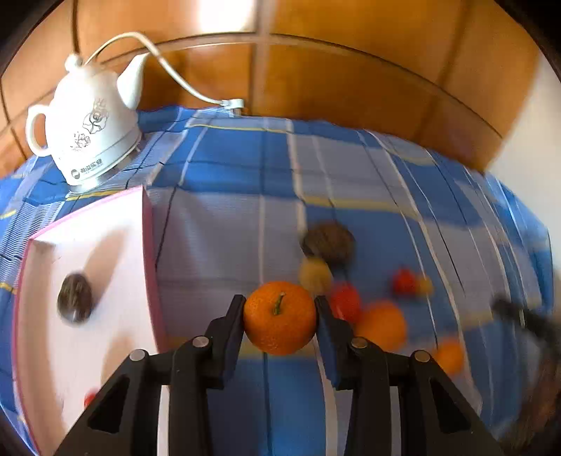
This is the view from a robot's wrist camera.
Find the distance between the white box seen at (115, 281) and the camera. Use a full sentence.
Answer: The white box seen at (115, 281) has a depth from the camera of 14.9 centimeters.
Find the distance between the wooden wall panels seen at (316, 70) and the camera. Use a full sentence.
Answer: The wooden wall panels seen at (316, 70) has a depth from the camera of 29.1 centimeters.
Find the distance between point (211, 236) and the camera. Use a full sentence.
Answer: Point (211, 236) has a depth from the camera of 18.5 centimeters.
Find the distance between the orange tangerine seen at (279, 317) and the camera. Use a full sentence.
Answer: The orange tangerine seen at (279, 317) has a depth from the camera of 9.4 centimeters.
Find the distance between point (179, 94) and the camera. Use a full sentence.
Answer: Point (179, 94) has a depth from the camera of 30.5 centimeters.
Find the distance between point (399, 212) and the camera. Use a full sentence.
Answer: Point (399, 212) has a depth from the camera of 24.6 centimeters.
